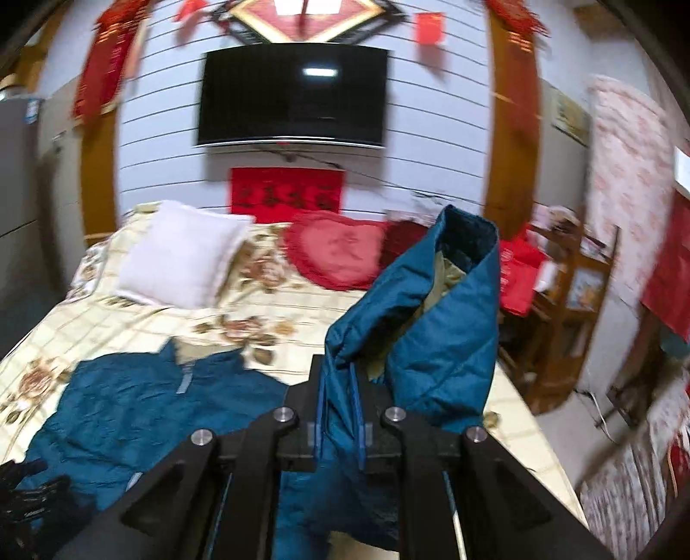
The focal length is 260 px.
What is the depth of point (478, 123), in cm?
87.8
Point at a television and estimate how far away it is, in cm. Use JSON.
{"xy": [271, 92], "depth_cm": 72.2}
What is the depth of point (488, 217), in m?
1.05
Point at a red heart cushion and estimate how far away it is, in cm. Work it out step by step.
Pixel: (334, 250)
Opposite edges: (284, 241), (378, 260)
Span in the image = sqrt((378 - 284)**2 + (260 - 241)**2) = 96 px
True span ~ 37.5 cm
Depth = focal length * true span / span in the image = 260 * 37.5 / 96 = 101.6 cm
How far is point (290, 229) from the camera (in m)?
1.02
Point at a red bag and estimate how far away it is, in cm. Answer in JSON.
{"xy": [521, 259], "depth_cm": 87.6}
